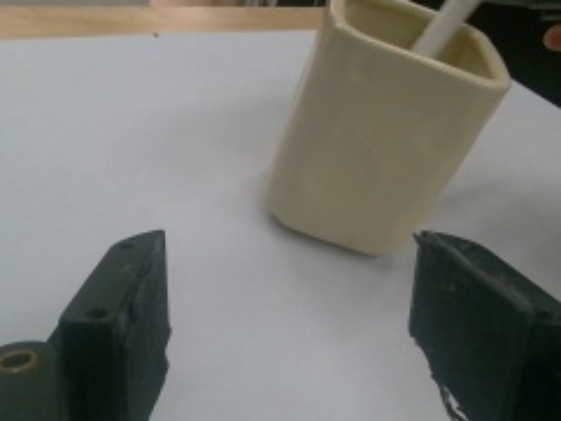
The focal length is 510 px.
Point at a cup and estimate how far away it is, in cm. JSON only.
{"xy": [394, 108], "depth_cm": 21.4}
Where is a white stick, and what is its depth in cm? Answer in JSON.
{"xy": [436, 33], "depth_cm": 25.3}
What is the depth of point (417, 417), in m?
0.214
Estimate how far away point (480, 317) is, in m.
0.079
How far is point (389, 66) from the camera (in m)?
0.203
